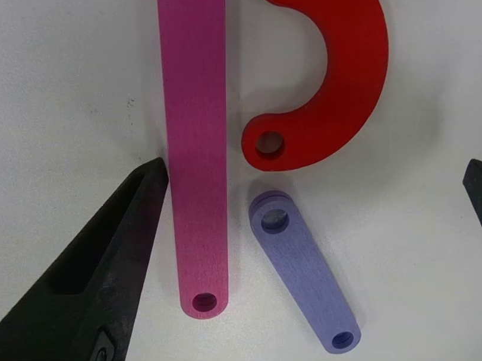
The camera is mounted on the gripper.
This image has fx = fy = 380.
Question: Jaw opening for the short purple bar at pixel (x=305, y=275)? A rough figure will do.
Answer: 2 centimetres

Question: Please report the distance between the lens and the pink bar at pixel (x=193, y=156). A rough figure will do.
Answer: 12 centimetres

